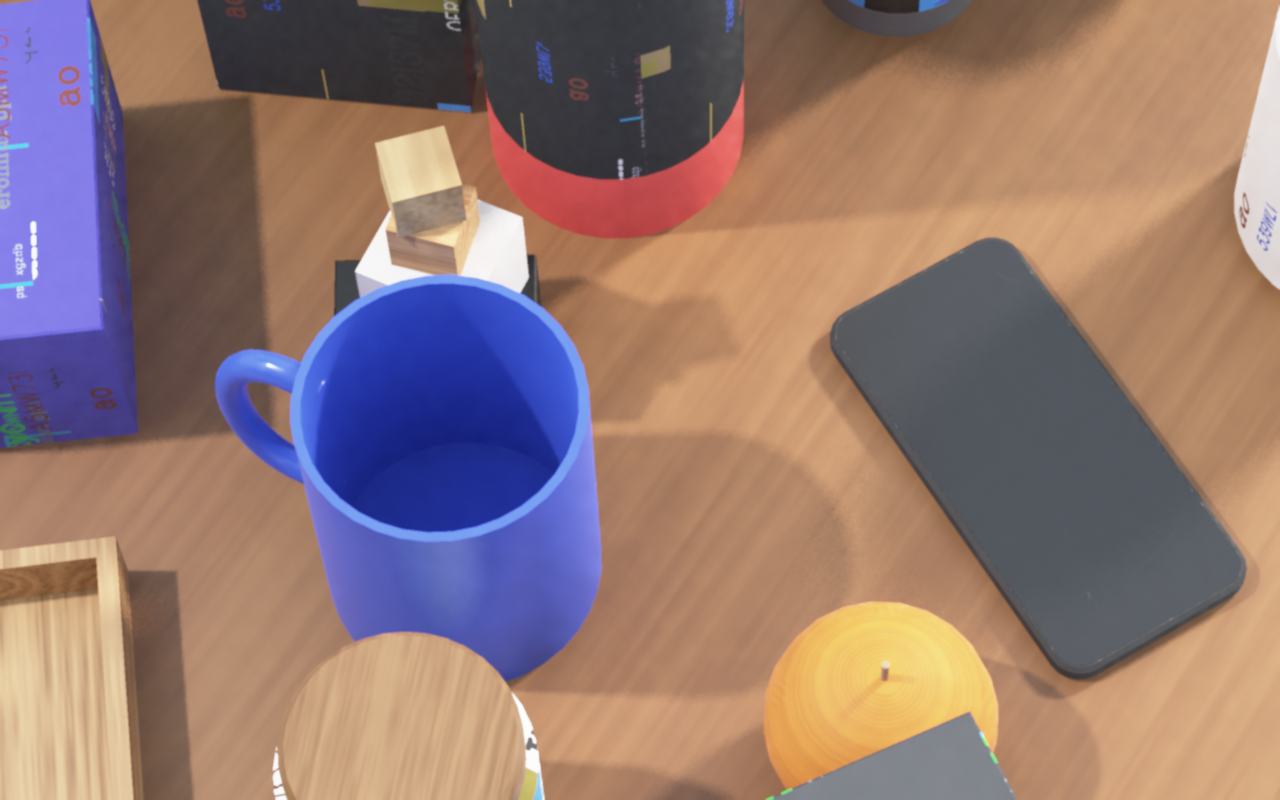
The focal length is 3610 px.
[request] what's the real distance the mug at 441,454 to the cube at 421,181
Give it in centimeters.
[reply] Approximately 12.3 cm
[request] what's the real distance the phone at 1037,458 to pixel 419,397
Give it in centimeters.
[reply] Approximately 20.4 cm
[request] Camera distance of the mug at 441,454 (centimeters)?
[reply] Approximately 119.5 cm
